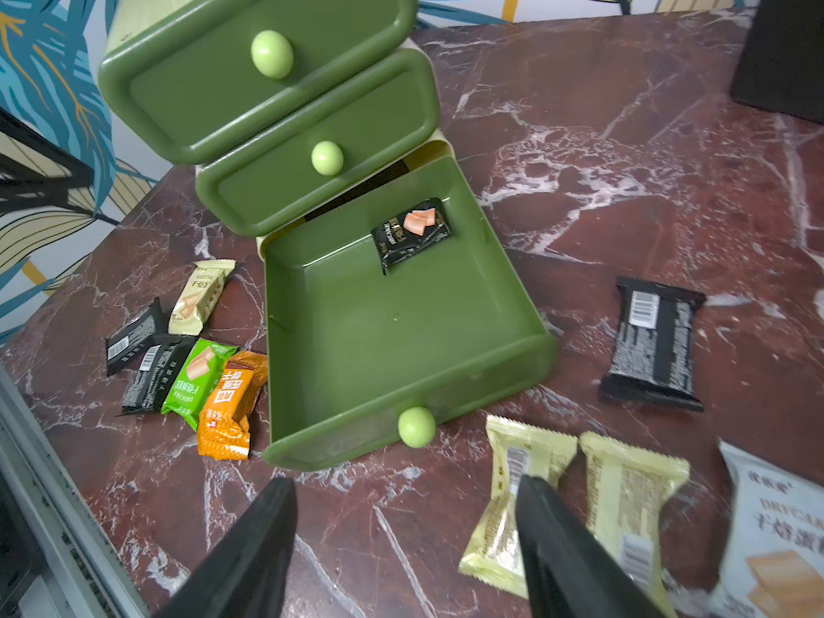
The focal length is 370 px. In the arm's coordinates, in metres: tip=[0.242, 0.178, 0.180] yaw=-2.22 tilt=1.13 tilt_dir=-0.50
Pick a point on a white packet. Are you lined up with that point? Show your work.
White packet: at (783, 571)
Spot straight below the gripper: (485, 542)
Gap right in the picture ≈ 0.136 m
Gap up in the picture ≈ -0.012 m
Picture right, in the arm's axes = (cos(yaw), sin(yaw)) = (cos(-2.22), sin(-2.22)) = (-0.605, -0.797)
Picture up, in the arm's axes = (-sin(yaw), cos(yaw)) = (0.797, -0.605)
Move = gap right × picture right + gap up × picture up = 0.136 × (-0.605, -0.797) + (-0.012) × (0.797, -0.605) = (-0.092, -0.101) m
New position = tip + move = (0.242, 0.178) + (-0.092, -0.101) = (0.150, 0.077) m
Length of the move = √((-0.092)² + (-0.101)²) = 0.137 m
Lined up (within 0.02 m)? 0.137 ≥ 0.02, so no
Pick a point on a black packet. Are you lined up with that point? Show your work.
Black packet: at (651, 367)
Spot straight below the gripper: (485, 542)
Gap right in the picture ≈ 0.115 m
Gap up in the picture ≈ 0.085 m
Picture right, in the arm's axes = (cos(yaw), sin(yaw)) = (cos(-2.22), sin(-2.22)) = (-0.605, -0.797)
Picture up, in the arm's axes = (-sin(yaw), cos(yaw)) = (0.797, -0.605)
Move = gap right × picture right + gap up × picture up = 0.115 × (-0.605, -0.797) + 0.085 × (0.797, -0.605) = (-0.002, -0.143) m
New position = tip + move = (0.242, 0.178) + (-0.002, -0.143) = (0.240, 0.035) m
Length of the move = √((-0.002)² + (-0.143)²) = 0.143 m
Lined up (within 0.02 m)? 0.143 ≥ 0.02, so no
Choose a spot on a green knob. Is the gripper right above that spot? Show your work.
Green knob: at (272, 50)
Spot straight below the gripper: (485, 542)
Gap right in the picture ≈ -0.072 m
Gap up in the picture ≈ 0.216 m
Picture right, in the arm's axes = (cos(yaw), sin(yaw)) = (cos(-2.22), sin(-2.22)) = (-0.605, -0.797)
Picture up, in the arm's axes = (-sin(yaw), cos(yaw)) = (0.797, -0.605)
Move = gap right × picture right + gap up × picture up = -0.072 × (-0.605, -0.797) + 0.216 × (0.797, -0.605) = (0.216, -0.073) m
New position = tip + move = (0.242, 0.178) + (0.216, -0.073) = (0.458, 0.105) m
Length of the move = √(0.216² + (-0.073)²) = 0.228 m
Lined up (within 0.02 m)? 0.228 ≥ 0.02, so no
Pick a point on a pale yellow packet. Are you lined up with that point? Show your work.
Pale yellow packet: at (531, 450)
Spot straight below the gripper: (485, 542)
Gap right in the picture ≈ 0.034 m
Gap up in the picture ≈ 0.045 m
Picture right, in the arm's axes = (cos(yaw), sin(yaw)) = (cos(-2.22), sin(-2.22)) = (-0.605, -0.797)
Picture up, in the arm's axes = (-sin(yaw), cos(yaw)) = (0.797, -0.605)
Move = gap right × picture right + gap up × picture up = 0.034 × (-0.605, -0.797) + 0.045 × (0.797, -0.605) = (0.015, -0.054) m
New position = tip + move = (0.242, 0.178) + (0.015, -0.054) = (0.257, 0.124) m
Length of the move = √(0.015² + (-0.054)²) = 0.056 m
Lined up (within 0.02 m)? 0.056 ≥ 0.02, so no
